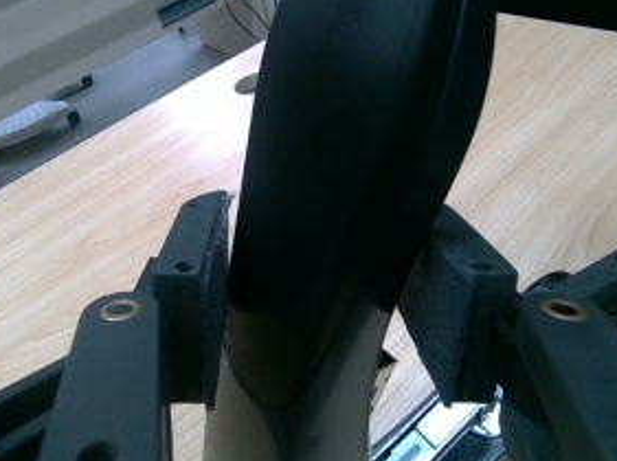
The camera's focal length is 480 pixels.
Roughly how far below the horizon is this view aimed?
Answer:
45°
